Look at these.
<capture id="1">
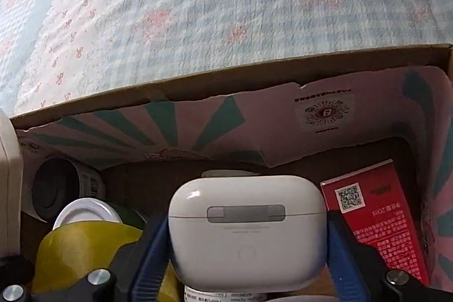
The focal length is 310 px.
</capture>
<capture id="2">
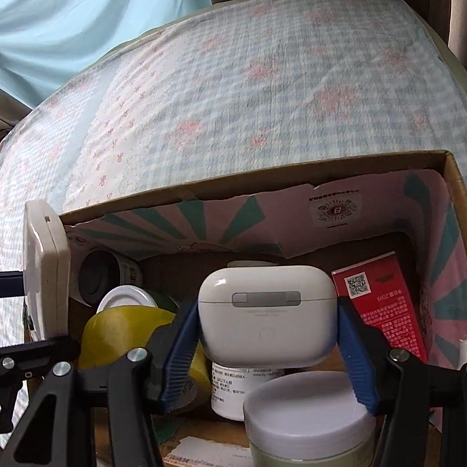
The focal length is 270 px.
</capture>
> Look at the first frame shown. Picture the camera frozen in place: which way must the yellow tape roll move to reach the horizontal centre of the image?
Right.
